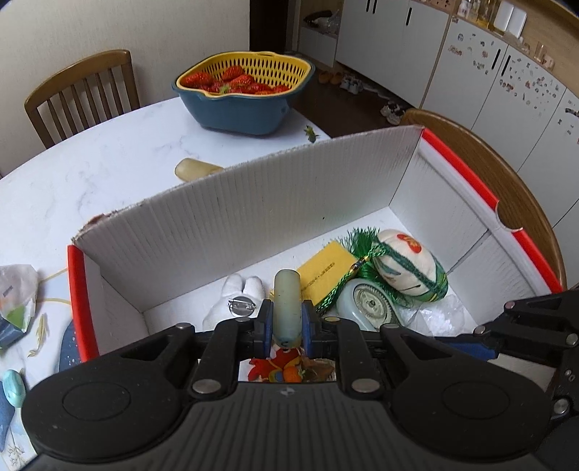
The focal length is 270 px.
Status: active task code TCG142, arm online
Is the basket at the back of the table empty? No, there are red things in it.
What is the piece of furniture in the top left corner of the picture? A wooden chair.
Can you tell if the spot at (348, 51) is more than 3100 mm away from the camera? No
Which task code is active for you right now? TCG142
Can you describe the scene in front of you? A large white box with red edges sits open on a white table, holding a jumble of items including something yellow, a green ribbon-like piece and a rounded patterned object. My black gripper is in the foreground with a pale greenish piece at its centre. Behind the box are a blue and yellow basket, wooden chairs and white cabinets.
